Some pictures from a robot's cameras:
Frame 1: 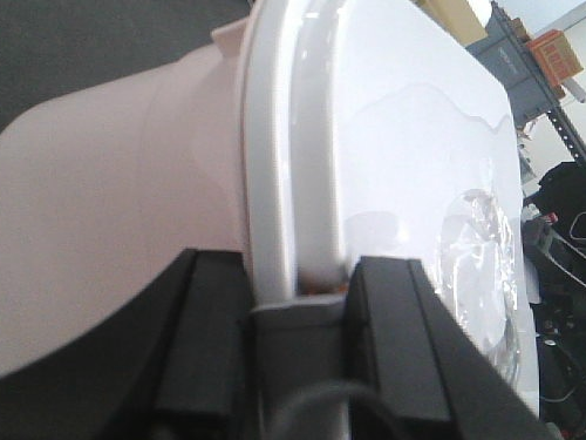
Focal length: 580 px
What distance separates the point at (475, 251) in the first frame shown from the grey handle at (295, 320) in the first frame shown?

Roughly 9.9 centimetres.

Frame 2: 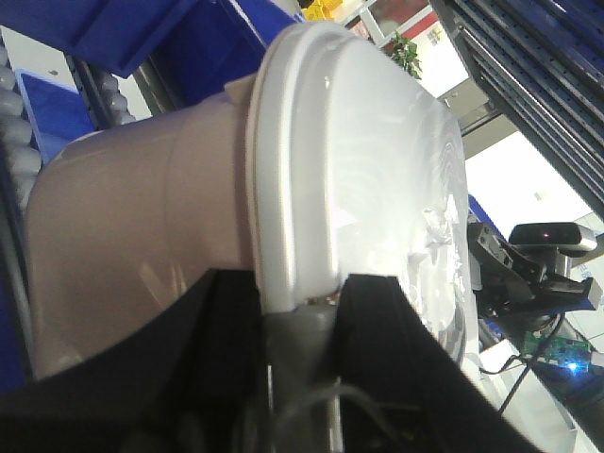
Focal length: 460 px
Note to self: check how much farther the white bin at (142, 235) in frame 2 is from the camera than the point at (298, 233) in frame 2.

Something like 3.9 centimetres.

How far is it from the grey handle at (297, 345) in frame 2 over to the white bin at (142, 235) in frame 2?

I'd say 7.0 centimetres.

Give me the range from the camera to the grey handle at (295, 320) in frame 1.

Maybe 10.0 centimetres.

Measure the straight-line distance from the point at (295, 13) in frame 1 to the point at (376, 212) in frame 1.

4.8 centimetres

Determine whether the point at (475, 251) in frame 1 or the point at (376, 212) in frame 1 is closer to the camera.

The point at (376, 212) in frame 1 is closer to the camera.

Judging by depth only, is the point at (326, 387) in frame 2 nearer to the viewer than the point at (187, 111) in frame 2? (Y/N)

Y

